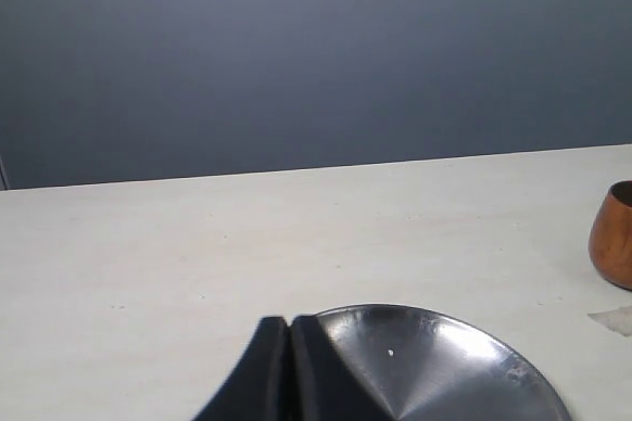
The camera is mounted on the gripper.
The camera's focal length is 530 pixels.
[request] Can you tell me the distance from the gripper's fingers to the plate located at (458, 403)? Tell me briefly.
[reply] About 268 mm from the plate.
[request] What is the Euclidean distance from the gripper fingertips to the cup? Tell me briefly.
[reply] About 429 mm from the cup.
